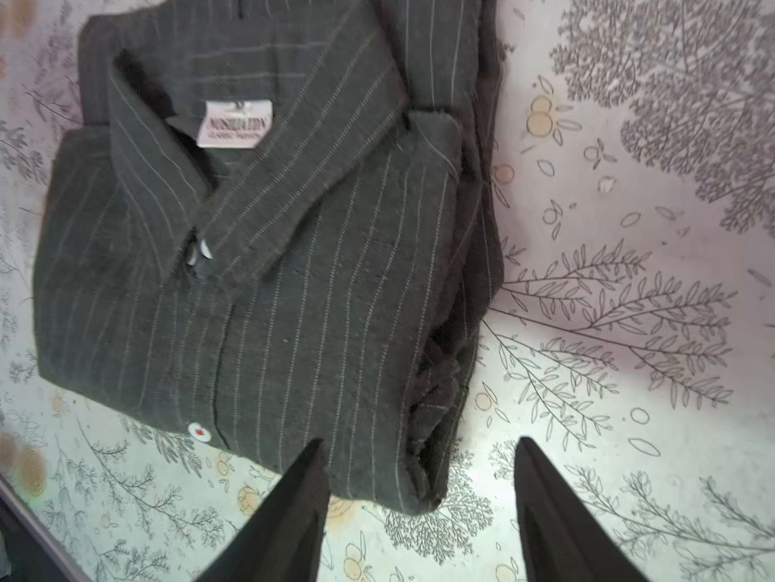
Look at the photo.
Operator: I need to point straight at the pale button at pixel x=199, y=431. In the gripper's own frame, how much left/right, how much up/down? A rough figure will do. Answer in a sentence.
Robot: It's 10 centimetres left and 5 centimetres down in the gripper's frame.
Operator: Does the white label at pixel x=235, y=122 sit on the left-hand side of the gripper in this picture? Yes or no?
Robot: yes
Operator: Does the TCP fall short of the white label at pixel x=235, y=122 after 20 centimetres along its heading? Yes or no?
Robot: no
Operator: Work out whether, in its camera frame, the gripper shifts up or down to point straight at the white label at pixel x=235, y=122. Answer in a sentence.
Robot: Aiming the end effector at the white label at pixel x=235, y=122 requires, in the camera image, a move up.
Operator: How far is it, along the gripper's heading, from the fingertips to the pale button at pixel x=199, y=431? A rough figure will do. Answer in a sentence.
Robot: Measured along the approach axis, the fingertips are short of the pale button at pixel x=199, y=431 by 5 centimetres.
